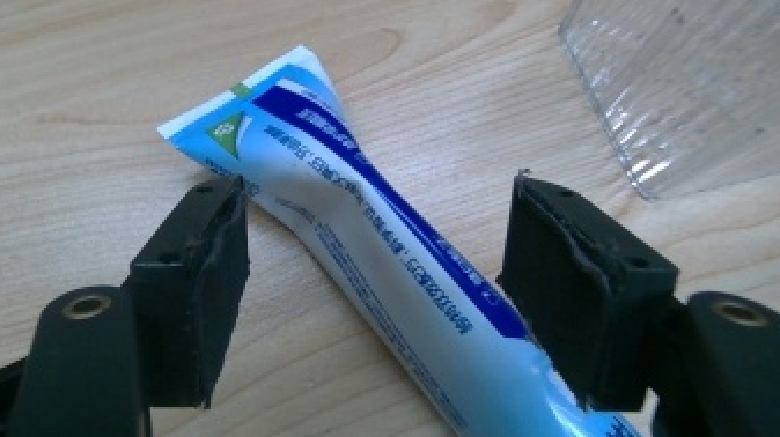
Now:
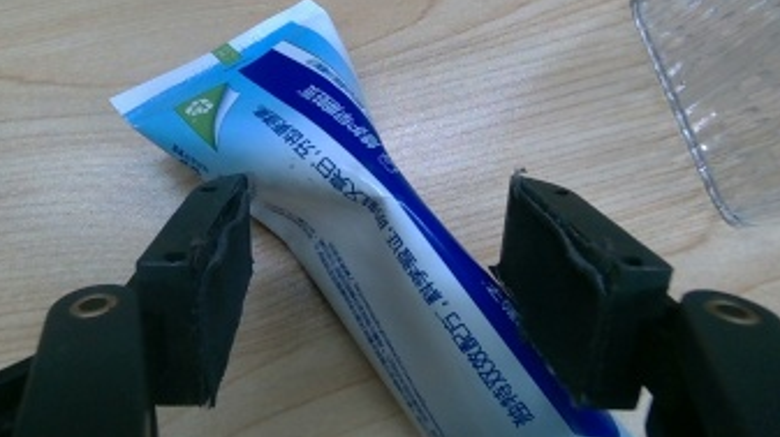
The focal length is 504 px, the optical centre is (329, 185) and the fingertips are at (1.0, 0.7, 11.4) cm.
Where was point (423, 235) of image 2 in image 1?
[397, 215]
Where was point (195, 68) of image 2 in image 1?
[218, 102]
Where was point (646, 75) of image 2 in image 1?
[574, 86]
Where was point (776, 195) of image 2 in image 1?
[681, 174]
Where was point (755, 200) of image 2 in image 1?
[664, 179]
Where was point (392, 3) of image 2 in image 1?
[367, 44]
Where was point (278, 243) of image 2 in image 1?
[287, 231]
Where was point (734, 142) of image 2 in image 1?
[645, 135]
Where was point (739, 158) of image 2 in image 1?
[650, 147]
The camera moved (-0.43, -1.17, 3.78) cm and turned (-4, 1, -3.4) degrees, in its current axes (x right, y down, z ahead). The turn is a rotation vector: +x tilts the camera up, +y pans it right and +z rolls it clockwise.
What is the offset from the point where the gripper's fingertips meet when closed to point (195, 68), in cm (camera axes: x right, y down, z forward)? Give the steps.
Match in image 1: (218, 102)
Lens distortion: small
Without the rotation = (218, 102) rotated by (4, -1, 3.4) degrees = (213, 58)
Disparity in x = 213 - 195 = 18 px
Pixels from centre = 213 - 329 = -116 px
Depth = (focal length * move right - pixels from centre * move ahead) / disparity = (504 * (-0.43) - (-116) * 3.78) / 18 = (-216.72 - (-438.48)) / 18 = 221.76 / 18 = 12.3 cm
Right of the camera = (x - centre x) * depth / focal length = (195 - 329) * 12.3 / 504 = -3.3 cm
Down from the camera = (y - centre y) * depth / focal length = (68 - 185) * 12.3 / 504 = -2.9 cm
Offset = (right, down, depth) - fingertips = (-3.3, -2.9, 12.3) - (1.0, 0.7, 11.4) = (-4.3, -3.6, 0.9) cm
Between the fingers? no
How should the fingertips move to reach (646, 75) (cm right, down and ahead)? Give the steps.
Match in image 1: (574, 86)
Lens distortion: small
Without the rotation = (574, 86) rotated by (4, -1, 3.4) degrees = (573, 65)
Disparity in x = 573 - 646 = -73 px
Pixels from centre = 573 - 329 = 244 px
Depth = (focal length * move right - pixels from centre * move ahead) / disparity = (504 * (-0.43) - 244 * 3.78) / (-73) = (-216.72 - 922.32) / (-73) = -1139.04 / (-73) = 15.6 cm
Right of the camera = (x - centre x) * depth / focal length = (646 - 329) * 15.6 / 504 = 9.8 cm
Down from the camera = (y - centre y) * depth / focal length = (75 - 185) * 15.6 / 504 = -3.4 cm
Offset = (right, down, depth) - fingertips = (9.8, -3.4, 15.6) - (1.0, 0.7, 11.4) = (8.8, -4.1, 4.2) cm
Between the fingers? no
